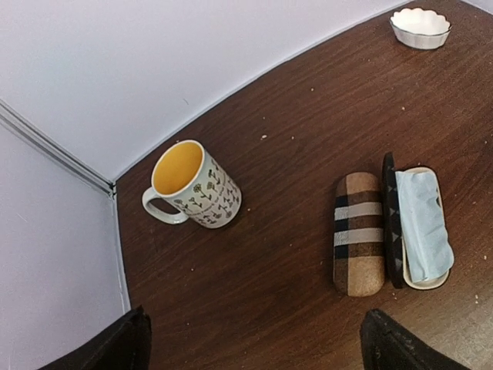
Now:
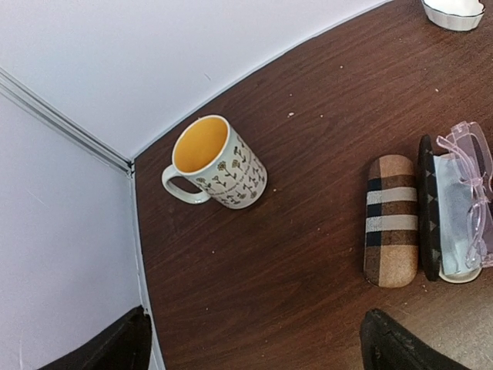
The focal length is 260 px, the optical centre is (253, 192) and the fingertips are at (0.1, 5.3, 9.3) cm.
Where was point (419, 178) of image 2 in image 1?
[383, 193]
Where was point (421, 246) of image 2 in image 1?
[387, 256]
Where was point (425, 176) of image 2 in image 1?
[387, 191]
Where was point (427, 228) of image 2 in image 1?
[390, 239]
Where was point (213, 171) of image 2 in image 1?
[190, 193]
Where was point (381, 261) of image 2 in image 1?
[349, 272]
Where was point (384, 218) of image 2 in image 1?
[350, 232]
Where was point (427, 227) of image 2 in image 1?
[390, 238]
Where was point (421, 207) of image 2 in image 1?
[385, 220]
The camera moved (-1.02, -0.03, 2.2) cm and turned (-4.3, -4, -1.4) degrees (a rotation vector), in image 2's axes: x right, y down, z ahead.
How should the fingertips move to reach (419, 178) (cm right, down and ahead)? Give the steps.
Match in image 1: (383, 193)
Lens distortion: too large to triangulate
Depth by eye ≈ 23.5 cm
Right of the camera ≈ 17.5 cm
Down from the camera ≈ -1.5 cm
From the fingertips = (right, down, depth) - fingertips = (17.5, -1.5, 23.5) - (0.1, 5.3, 9.3) = (17.4, -6.8, 14.2) cm
If I closed now, would that point be between the fingertips? no
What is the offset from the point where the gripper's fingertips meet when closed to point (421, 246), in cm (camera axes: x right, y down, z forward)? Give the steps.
Match in image 1: (387, 256)
Lens distortion: too large to triangulate
Depth by eye ≈ 21.3 cm
Right of the camera ≈ 16.4 cm
Down from the camera ≈ 5.2 cm
From the fingertips = (right, down, depth) - fingertips = (16.4, 5.2, 21.3) - (0.1, 5.3, 9.3) = (16.3, -0.1, 12.0) cm
If I closed now, would that point be between the fingertips? no
